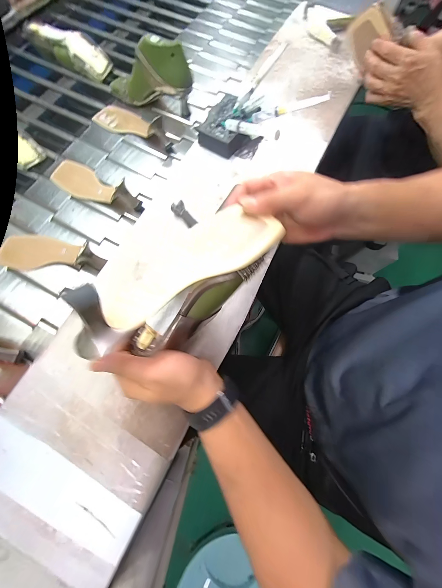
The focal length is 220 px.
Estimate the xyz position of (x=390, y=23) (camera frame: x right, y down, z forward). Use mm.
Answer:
(313, -502, 397)

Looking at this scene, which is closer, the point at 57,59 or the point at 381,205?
the point at 381,205

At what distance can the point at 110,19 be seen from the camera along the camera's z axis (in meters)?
0.695

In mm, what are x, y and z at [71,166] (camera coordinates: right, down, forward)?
(-340, -290, 489)

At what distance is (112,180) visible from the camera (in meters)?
0.487

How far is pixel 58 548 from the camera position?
25.6 cm

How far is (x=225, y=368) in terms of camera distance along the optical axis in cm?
48.4

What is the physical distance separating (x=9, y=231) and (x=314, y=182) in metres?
0.575

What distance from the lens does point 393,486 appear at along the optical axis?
7.15 inches

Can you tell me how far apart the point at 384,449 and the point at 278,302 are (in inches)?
14.08

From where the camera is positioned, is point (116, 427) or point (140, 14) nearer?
point (116, 427)

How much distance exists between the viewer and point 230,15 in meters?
0.710

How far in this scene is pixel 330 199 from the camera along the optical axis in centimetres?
22.6

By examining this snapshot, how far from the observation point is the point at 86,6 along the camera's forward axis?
71.7 centimetres

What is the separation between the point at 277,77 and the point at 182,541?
1.527 meters

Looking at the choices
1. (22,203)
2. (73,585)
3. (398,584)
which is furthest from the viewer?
(22,203)

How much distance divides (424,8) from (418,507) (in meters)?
2.679

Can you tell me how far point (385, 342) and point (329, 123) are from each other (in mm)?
503

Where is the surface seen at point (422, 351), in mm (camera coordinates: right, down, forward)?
(198, 56, 211)

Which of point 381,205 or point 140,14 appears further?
point 140,14

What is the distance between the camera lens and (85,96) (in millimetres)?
569

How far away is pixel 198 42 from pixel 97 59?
309mm

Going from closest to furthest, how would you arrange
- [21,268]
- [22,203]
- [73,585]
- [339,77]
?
1. [73,585]
2. [21,268]
3. [22,203]
4. [339,77]
